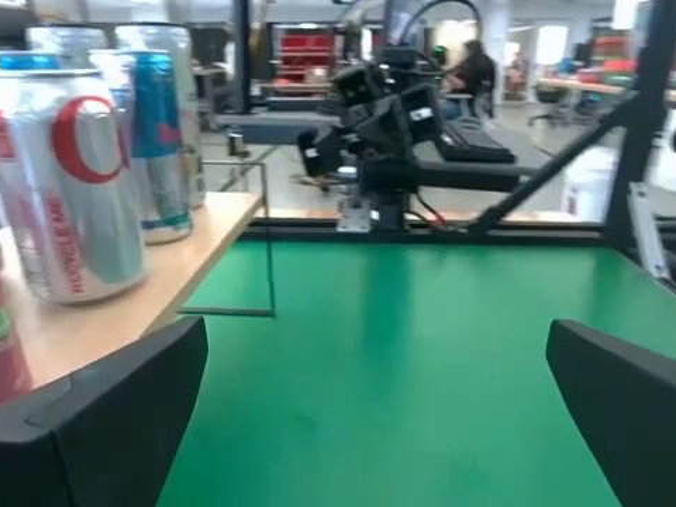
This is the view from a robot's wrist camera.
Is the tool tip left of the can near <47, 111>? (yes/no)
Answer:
no
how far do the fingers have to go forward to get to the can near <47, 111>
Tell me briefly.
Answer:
It's 0.132 metres.
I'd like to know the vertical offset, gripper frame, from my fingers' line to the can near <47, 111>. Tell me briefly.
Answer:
Around 0.047 metres up, I think.
